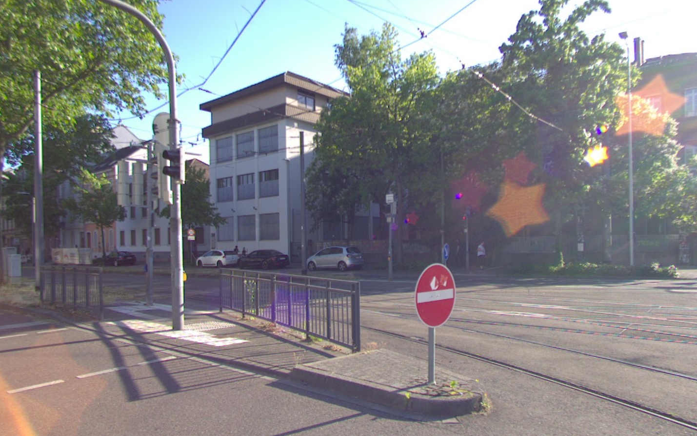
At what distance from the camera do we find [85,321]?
31.1 ft

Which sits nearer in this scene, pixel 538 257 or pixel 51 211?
pixel 538 257

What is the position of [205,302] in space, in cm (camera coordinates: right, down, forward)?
(-403, 232, 1357)

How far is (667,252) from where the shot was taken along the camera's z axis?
27324 millimetres

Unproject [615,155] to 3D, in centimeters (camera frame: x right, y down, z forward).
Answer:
(1477, -334, 2726)

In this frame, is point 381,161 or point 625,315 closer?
point 625,315

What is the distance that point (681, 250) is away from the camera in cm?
2704

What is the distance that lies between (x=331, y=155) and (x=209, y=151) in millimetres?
24042

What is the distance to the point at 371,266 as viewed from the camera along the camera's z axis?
33.4m

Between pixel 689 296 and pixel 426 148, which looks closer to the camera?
pixel 689 296

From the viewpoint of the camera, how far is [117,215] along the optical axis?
182ft

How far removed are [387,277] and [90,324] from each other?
15727 millimetres

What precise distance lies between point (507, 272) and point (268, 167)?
81.5ft

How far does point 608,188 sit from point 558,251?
4953 mm

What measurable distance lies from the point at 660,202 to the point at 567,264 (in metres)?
7.73

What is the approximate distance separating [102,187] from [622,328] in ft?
183

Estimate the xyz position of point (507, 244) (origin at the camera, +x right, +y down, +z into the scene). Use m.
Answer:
(9.53, 1.56, 29.16)

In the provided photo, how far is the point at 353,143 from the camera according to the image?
30.1 metres

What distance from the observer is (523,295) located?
45.6 feet

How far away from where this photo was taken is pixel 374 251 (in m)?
35.4

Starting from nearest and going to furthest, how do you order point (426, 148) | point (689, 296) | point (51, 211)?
point (689, 296)
point (426, 148)
point (51, 211)

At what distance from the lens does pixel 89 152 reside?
37.1m

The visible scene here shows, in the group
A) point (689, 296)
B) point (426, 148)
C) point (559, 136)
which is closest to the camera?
point (689, 296)
